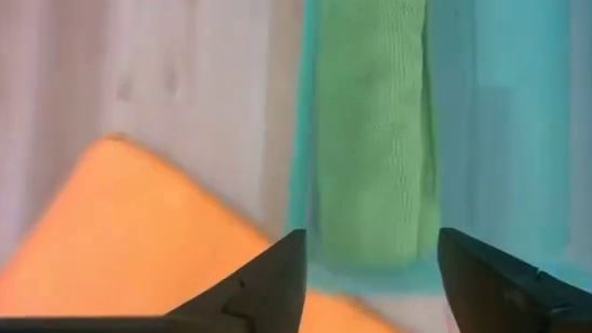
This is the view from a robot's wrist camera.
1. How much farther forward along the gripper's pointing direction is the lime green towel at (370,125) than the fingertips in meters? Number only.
0.072
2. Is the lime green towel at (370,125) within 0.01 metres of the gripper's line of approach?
no
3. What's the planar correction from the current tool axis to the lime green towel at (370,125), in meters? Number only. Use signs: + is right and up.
0.004, 0.021
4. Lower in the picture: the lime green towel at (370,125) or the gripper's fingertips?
the gripper's fingertips
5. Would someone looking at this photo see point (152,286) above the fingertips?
no
